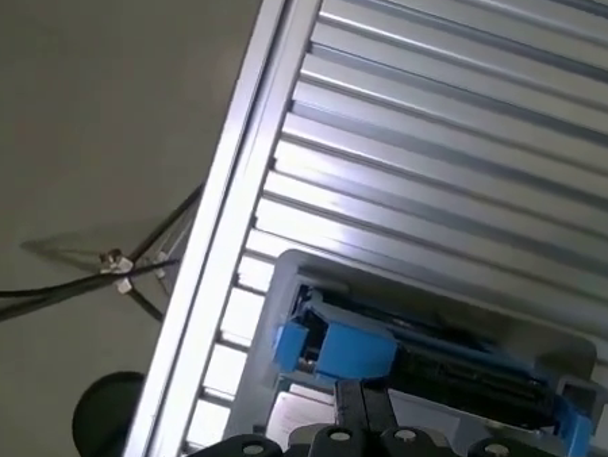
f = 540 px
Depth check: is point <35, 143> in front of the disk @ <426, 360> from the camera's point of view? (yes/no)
No.
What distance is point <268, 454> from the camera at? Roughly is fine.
111 mm.
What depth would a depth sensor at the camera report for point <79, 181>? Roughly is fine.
1183 mm.
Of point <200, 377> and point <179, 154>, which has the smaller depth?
Point <200, 377>.
